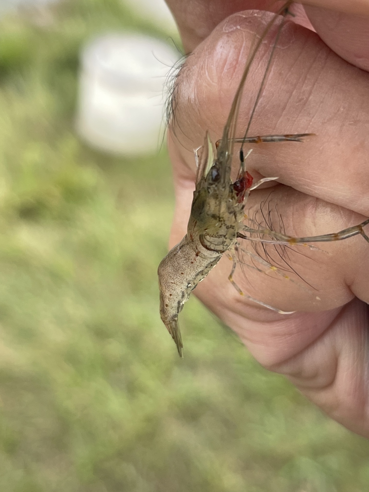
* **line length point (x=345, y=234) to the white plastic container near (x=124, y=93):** 4.2 feet
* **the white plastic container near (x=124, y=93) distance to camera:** 6.2 feet
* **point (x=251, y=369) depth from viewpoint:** 5.0 feet
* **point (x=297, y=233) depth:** 2.6 feet
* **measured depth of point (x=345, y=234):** 2.4 feet
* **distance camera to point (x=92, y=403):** 4.5 feet
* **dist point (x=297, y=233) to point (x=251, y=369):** 2.6 feet
